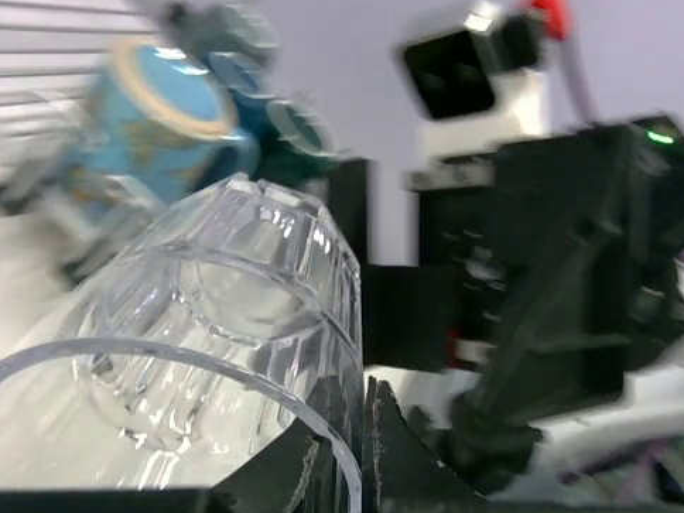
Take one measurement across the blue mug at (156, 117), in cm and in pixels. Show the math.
True size ≈ 11.3 cm
Endpoints: (64, 154), (224, 90)
Size in pixels = √((224 − 64)² + (154 − 90)²) = 172 px
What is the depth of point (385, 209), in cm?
74.3
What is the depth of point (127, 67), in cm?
32.4
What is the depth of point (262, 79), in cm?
45.1
